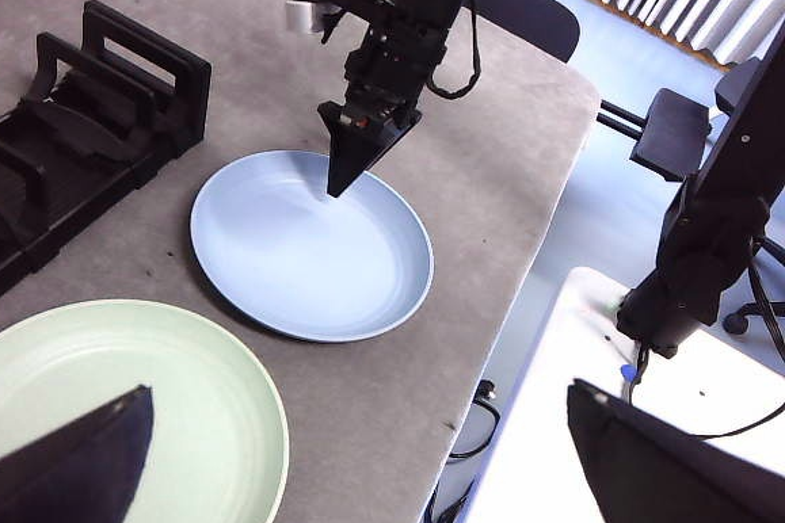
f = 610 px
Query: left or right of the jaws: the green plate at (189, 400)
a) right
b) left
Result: b) left
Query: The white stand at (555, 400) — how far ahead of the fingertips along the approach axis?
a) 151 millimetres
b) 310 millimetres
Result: b) 310 millimetres
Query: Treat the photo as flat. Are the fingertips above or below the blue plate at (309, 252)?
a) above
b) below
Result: b) below
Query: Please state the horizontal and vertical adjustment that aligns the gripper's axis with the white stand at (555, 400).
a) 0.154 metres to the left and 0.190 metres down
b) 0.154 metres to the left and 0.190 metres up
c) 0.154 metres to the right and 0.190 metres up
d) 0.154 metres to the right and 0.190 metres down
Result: d) 0.154 metres to the right and 0.190 metres down
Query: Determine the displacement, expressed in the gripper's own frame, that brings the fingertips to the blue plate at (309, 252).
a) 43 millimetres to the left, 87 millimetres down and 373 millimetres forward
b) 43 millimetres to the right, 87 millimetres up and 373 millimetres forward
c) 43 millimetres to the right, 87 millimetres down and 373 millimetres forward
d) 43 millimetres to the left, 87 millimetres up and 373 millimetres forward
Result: a) 43 millimetres to the left, 87 millimetres down and 373 millimetres forward
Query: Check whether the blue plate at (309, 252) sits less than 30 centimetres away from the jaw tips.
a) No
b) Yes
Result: a) No
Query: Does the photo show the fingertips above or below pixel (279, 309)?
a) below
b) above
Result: a) below
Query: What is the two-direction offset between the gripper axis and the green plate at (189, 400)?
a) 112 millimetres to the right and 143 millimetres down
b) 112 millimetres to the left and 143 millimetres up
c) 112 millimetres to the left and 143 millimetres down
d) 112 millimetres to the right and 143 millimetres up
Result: c) 112 millimetres to the left and 143 millimetres down
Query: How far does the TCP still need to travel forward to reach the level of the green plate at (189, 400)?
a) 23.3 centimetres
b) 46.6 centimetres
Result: a) 23.3 centimetres
